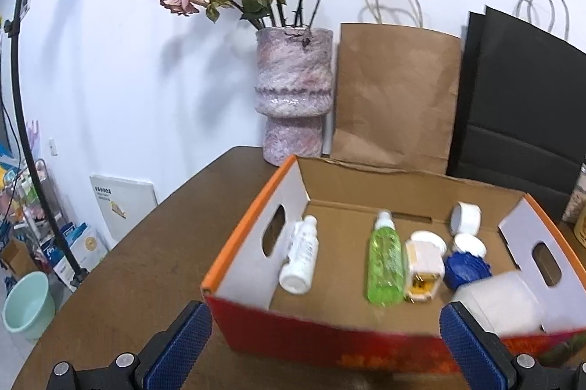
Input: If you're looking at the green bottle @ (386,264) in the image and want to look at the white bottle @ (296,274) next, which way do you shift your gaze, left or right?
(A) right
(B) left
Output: (B)
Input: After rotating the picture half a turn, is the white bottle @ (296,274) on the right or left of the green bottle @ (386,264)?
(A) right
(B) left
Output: (A)
